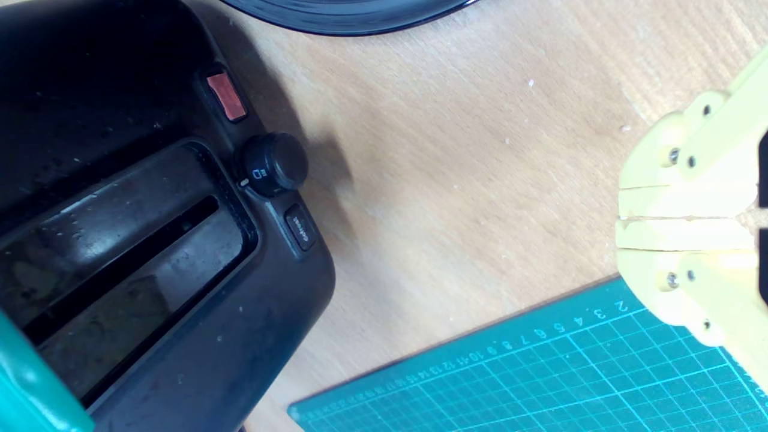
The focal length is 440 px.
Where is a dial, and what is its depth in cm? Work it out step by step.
Location: (275, 164)
Endpoints: (244, 172), (305, 154)
Size in pixels = sqrt((305 - 244)**2 + (172 - 154)**2) = 64 px
True size ~ 3.7 cm
Depth = focal length * true size / size in pixels = 440 * 3.7 / 64 = 25.4 cm
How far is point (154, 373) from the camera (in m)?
0.20
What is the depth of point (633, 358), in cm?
29.8
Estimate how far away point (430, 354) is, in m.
0.38
